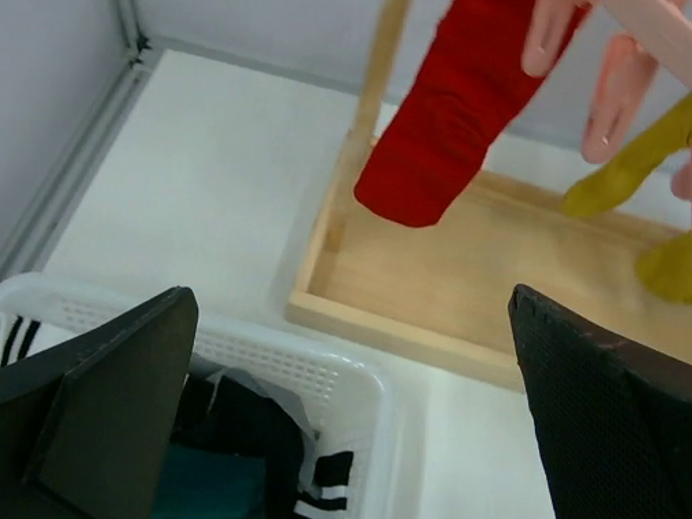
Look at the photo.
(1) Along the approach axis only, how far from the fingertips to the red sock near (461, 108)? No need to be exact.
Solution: Around 22 cm to go.
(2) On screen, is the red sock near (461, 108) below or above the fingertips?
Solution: The red sock near (461, 108) appears above the fingertips in the photo.
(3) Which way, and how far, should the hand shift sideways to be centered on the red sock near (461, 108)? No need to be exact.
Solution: That's 8 cm right.
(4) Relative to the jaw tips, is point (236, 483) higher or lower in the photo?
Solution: Point (236, 483) is lower in the photo.
